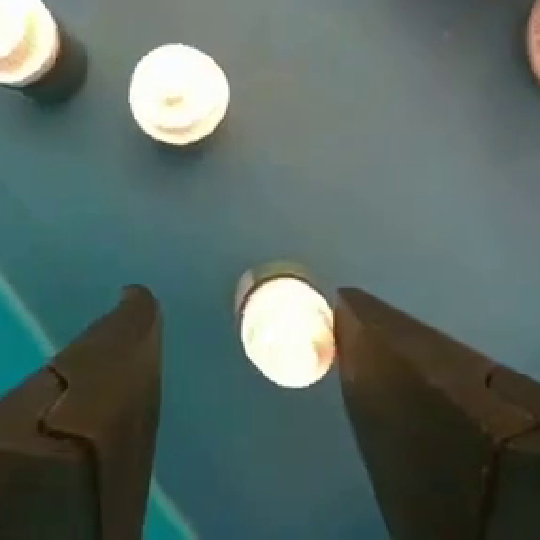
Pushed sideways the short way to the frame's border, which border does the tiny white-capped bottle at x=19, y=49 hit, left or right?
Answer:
left
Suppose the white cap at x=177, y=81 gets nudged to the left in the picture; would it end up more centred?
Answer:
no
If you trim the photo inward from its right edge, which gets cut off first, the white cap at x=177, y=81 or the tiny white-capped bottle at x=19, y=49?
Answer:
the white cap
